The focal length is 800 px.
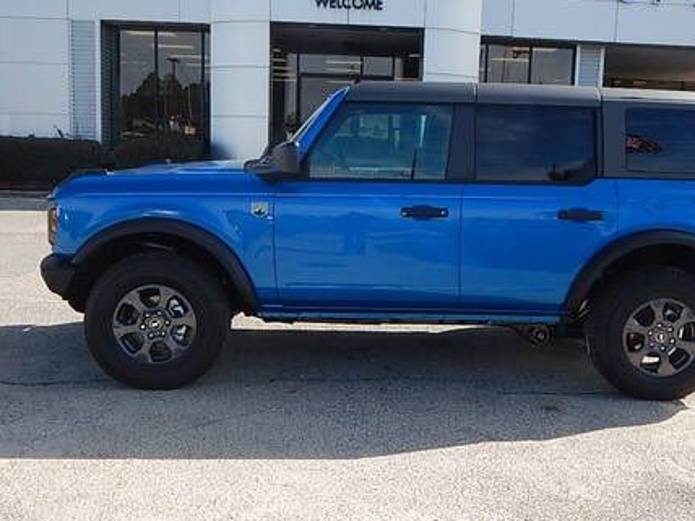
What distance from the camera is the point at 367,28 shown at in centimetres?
1719

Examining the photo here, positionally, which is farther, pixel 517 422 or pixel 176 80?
pixel 176 80

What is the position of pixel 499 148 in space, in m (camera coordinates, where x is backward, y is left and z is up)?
(-5.00, -0.96, 0.71)

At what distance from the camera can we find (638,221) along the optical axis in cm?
490

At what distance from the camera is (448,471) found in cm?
400

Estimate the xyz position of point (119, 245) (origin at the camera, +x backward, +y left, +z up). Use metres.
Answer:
(-5.24, 1.47, 0.10)

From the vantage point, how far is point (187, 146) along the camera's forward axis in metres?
18.1

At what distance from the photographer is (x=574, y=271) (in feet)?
16.3

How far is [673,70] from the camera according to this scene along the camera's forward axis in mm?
25370

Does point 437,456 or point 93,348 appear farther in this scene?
point 93,348

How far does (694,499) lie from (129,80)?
740 inches

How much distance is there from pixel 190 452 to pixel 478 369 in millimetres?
2309

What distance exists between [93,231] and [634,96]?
3.54 m

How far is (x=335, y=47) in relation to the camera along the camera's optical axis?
20.9 metres

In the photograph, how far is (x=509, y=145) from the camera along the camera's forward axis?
5.01 m

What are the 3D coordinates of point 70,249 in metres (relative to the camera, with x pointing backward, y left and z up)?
(-5.15, 1.74, 0.07)

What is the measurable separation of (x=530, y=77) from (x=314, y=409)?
640 inches

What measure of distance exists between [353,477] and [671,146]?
2.89 m

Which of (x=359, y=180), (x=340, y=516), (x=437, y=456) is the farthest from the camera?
(x=359, y=180)

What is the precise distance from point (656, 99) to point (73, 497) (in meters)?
4.04

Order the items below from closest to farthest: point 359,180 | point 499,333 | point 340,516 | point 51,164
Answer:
point 340,516 < point 359,180 < point 499,333 < point 51,164

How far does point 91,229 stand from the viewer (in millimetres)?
5088
